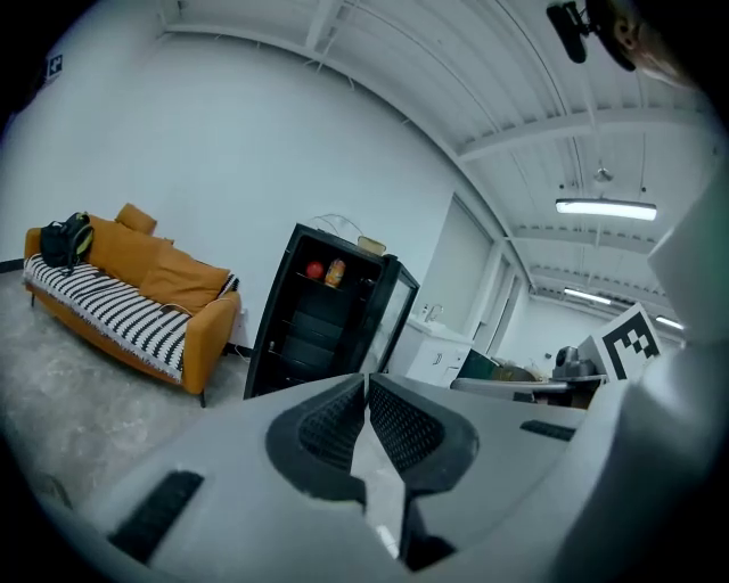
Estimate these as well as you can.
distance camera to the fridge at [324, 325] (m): 0.90
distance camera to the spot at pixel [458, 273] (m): 2.38
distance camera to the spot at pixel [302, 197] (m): 1.15
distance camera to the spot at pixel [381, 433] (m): 0.09
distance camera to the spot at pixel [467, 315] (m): 2.77
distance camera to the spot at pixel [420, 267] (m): 1.79
